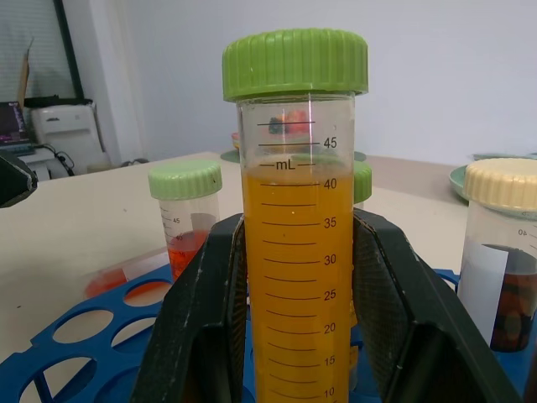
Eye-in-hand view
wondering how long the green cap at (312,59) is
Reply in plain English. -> I'd say 3.4 centimetres.
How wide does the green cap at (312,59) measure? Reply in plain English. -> Best guess: 1.3 centimetres.
